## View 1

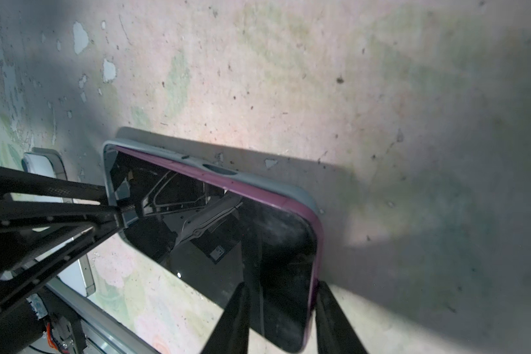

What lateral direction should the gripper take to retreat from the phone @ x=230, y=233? right
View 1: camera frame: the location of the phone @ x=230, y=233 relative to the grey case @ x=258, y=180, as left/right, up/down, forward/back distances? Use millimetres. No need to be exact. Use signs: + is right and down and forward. (-14, +24, +1)
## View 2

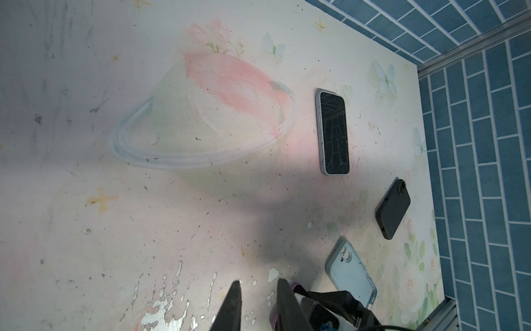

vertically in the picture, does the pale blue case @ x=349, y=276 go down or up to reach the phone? up
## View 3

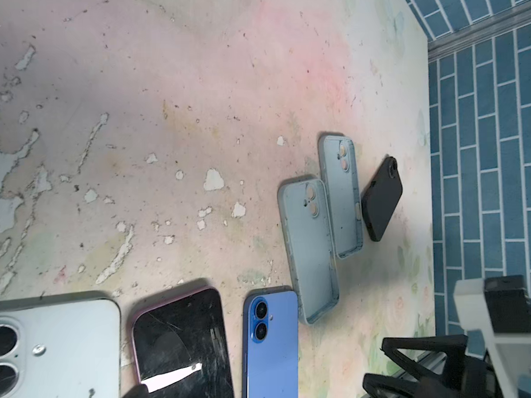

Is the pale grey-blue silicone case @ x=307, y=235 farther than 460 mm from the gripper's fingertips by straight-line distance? No.
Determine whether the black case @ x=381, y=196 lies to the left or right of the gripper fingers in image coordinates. right
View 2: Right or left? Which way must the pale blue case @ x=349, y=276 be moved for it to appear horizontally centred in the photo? left
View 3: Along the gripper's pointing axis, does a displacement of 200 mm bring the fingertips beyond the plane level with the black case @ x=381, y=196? No.
